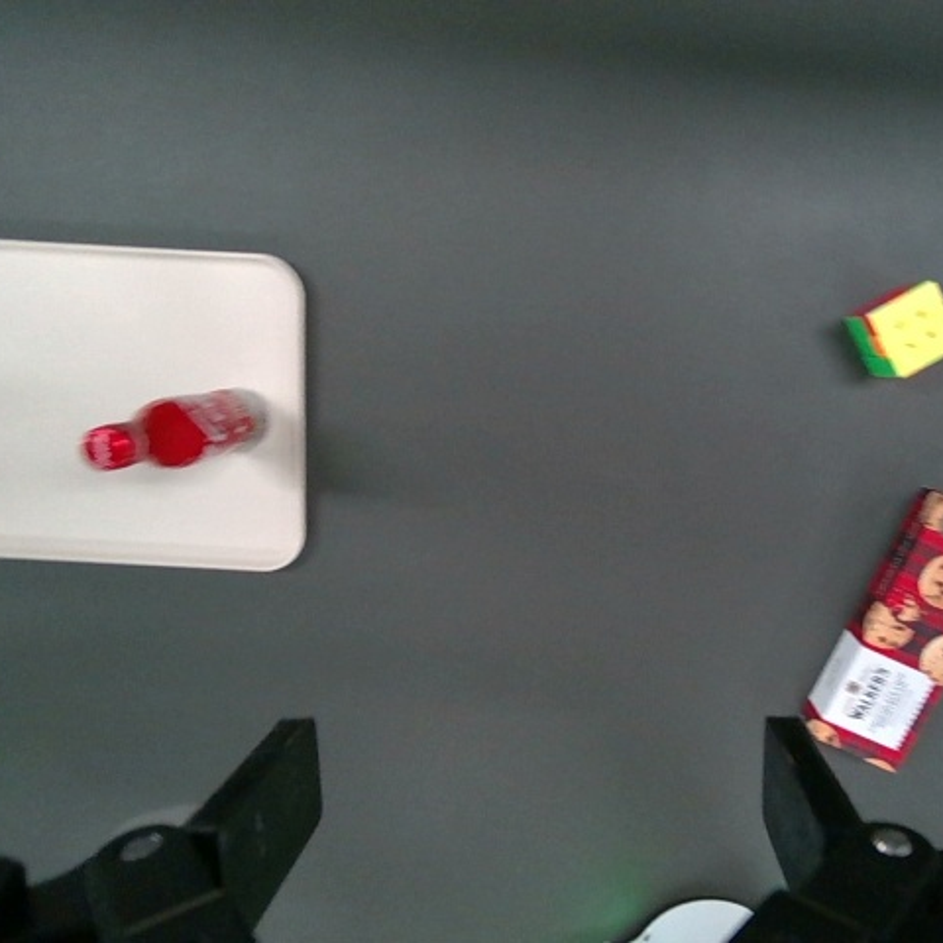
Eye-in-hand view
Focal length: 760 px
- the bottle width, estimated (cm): 4.8
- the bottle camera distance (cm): 51.7
